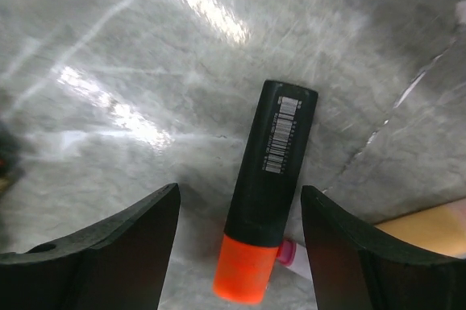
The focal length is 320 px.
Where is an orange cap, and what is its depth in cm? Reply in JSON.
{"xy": [246, 271], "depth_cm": 14.5}
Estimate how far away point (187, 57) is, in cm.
13.9
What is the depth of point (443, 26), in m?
0.14
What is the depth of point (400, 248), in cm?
7.7
